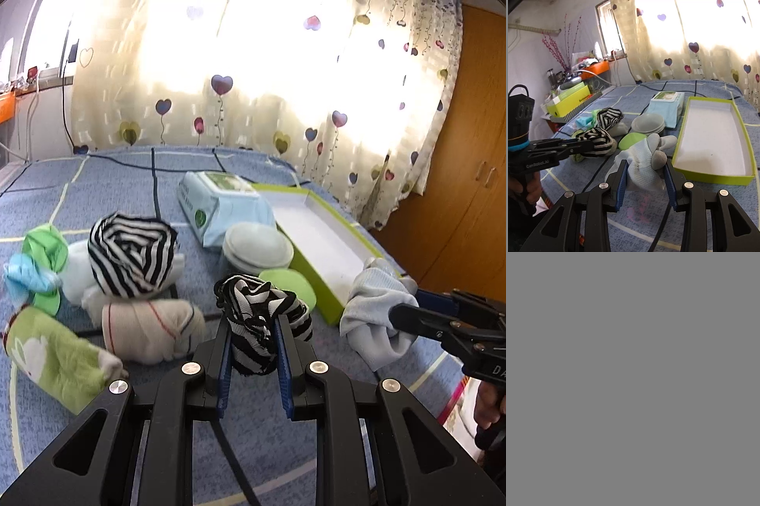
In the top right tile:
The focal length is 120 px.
1. Of the cluttered side table at (571, 100) and the point at (715, 217), which has the smaller depth?
point at (715, 217)
2. Tell me the distance from the viewpoint to the open lime-green box at (713, 177). [cm] A rough figure will do. Digits only.
14
3. Note to self: check how much farther the point at (576, 155) is from the camera than the grey-white glove at (645, 161). [cm] A rough figure will do. Digits only.
16
4. What depth does the camera see the point at (609, 127) at in cm? A rough figure will do. Digits only.
30
5. Could you check which is nearer to the camera, the point at (745, 119) or the point at (666, 51)?
point at (745, 119)
6. Please report the distance between the lens and the point at (628, 124). [cm] A rough figure will do. Digits only.
37
7. What's the z-distance of the point at (604, 164) from the camera in cm? A rough figure will do. Digits only.
26
